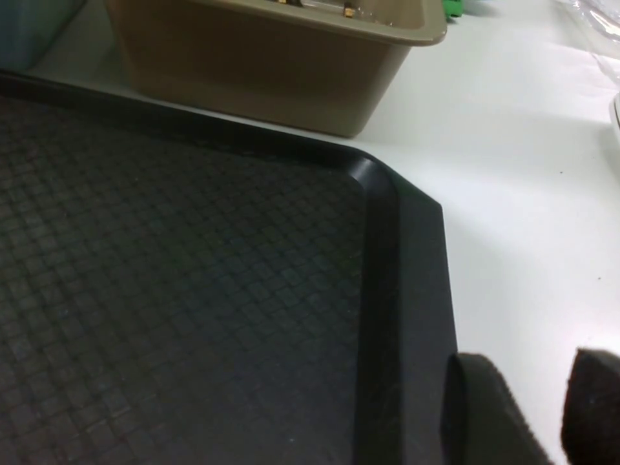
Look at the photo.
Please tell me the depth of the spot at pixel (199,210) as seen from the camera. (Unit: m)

0.33 m.

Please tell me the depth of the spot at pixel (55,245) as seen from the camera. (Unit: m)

0.29 m.

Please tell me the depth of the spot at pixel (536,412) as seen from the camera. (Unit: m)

0.27 m.

